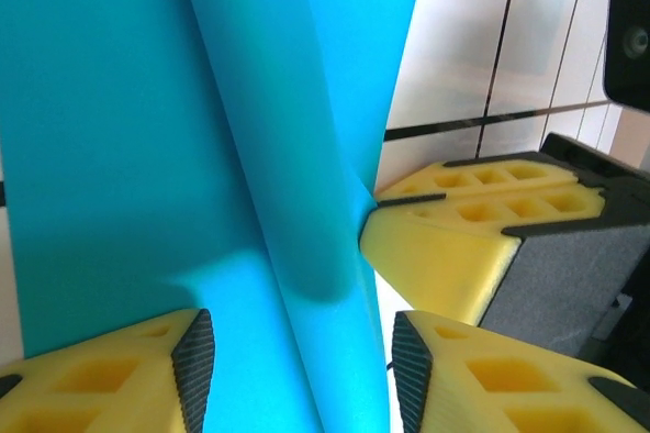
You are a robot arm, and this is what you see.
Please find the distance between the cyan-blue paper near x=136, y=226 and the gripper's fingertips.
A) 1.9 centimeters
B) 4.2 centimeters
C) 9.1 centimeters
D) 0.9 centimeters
B
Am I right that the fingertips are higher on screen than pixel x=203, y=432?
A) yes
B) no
A
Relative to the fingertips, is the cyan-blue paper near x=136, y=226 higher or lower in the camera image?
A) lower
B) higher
B
